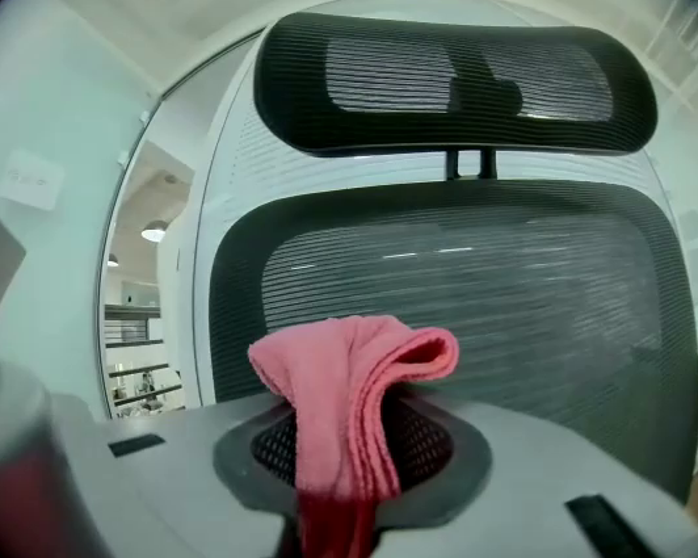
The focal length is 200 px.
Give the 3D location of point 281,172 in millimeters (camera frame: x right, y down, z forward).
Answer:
(-121, -190, 323)

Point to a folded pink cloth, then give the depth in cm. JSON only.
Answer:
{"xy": [347, 414], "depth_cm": 7.3}

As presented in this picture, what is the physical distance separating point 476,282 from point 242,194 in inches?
15.22

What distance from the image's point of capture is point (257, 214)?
18.5 centimetres

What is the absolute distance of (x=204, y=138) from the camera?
1.24 meters

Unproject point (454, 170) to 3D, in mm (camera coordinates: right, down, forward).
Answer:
(118, -124, 192)

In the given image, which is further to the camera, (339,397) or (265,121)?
(265,121)

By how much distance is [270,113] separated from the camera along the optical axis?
0.354 ft

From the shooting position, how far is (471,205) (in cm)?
15.3

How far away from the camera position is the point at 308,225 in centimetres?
17.8

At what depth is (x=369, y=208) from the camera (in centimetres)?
17.2

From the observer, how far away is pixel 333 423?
0.07 metres

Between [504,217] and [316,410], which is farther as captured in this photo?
[504,217]

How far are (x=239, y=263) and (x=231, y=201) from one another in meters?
0.23

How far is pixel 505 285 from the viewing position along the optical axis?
13.4 centimetres

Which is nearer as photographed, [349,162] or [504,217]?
[504,217]

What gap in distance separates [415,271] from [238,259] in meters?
0.16

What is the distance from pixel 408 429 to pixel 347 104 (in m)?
0.20
